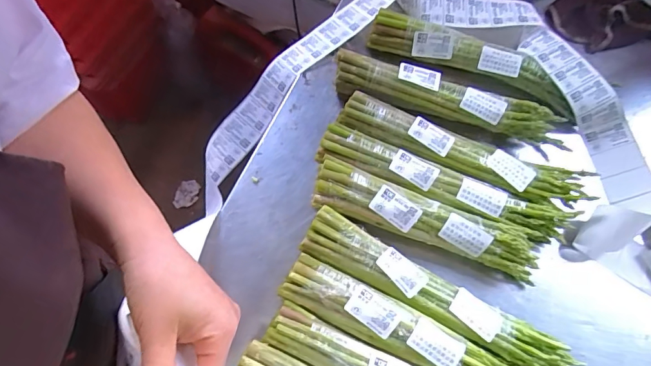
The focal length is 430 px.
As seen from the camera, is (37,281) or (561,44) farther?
(561,44)

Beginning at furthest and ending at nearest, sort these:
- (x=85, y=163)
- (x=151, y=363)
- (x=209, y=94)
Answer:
(x=209, y=94), (x=85, y=163), (x=151, y=363)

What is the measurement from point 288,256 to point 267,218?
0.162ft

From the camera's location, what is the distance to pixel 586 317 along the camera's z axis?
0.467 m

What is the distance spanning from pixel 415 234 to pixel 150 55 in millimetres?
1218

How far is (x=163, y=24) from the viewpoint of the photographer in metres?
1.275

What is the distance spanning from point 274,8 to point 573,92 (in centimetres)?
80.9

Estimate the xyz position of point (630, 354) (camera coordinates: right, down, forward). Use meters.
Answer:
(0.324, 0.182, 0.455)

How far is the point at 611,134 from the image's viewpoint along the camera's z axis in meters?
0.526

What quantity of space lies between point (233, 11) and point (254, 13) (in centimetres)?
8.8

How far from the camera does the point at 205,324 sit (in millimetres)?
279

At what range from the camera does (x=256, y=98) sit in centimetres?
60.6

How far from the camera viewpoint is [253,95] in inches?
23.97

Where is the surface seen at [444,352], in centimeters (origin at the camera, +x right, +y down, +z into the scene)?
(11.3, 16.0, 40.5)

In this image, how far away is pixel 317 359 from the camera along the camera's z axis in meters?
0.403

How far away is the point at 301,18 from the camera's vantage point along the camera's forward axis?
1.083 m

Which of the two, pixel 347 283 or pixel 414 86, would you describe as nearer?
pixel 347 283

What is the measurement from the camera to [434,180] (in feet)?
1.545

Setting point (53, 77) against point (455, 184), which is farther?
point (455, 184)

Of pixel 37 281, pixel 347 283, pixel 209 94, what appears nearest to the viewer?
pixel 37 281

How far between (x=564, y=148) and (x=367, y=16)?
30.5 cm

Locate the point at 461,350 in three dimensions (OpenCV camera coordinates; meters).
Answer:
(0.129, 0.160, 0.407)

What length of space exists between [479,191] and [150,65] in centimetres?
126.1
